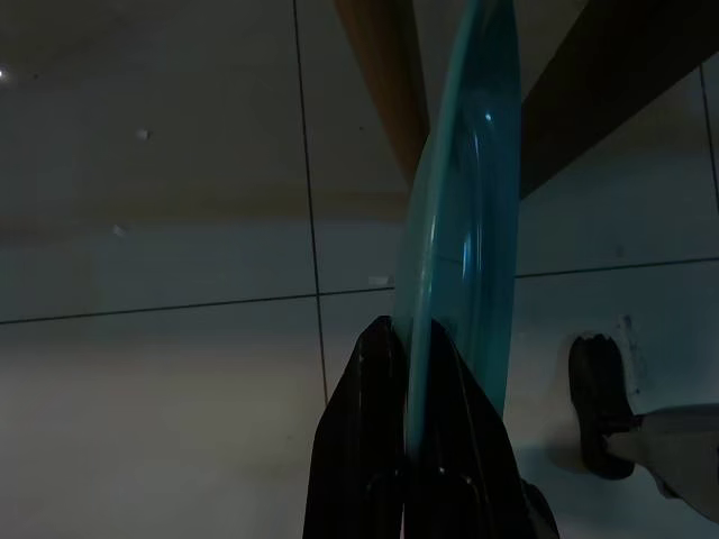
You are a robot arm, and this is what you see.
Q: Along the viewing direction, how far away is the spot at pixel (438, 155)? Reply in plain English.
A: The z-distance from the camera to the spot at pixel (438, 155) is 8.6 cm.
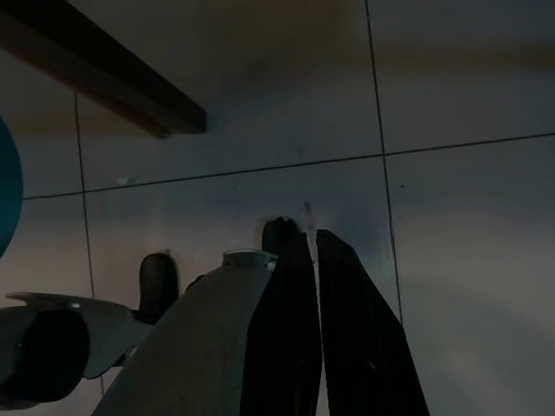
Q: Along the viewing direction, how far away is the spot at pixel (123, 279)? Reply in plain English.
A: The z-distance from the camera to the spot at pixel (123, 279) is 70.0 cm.
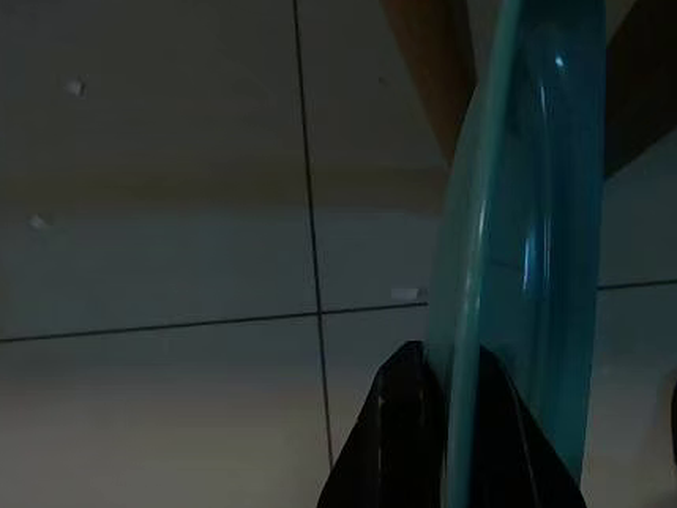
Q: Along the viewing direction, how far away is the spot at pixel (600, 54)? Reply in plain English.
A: The z-distance from the camera to the spot at pixel (600, 54) is 17.7 cm.
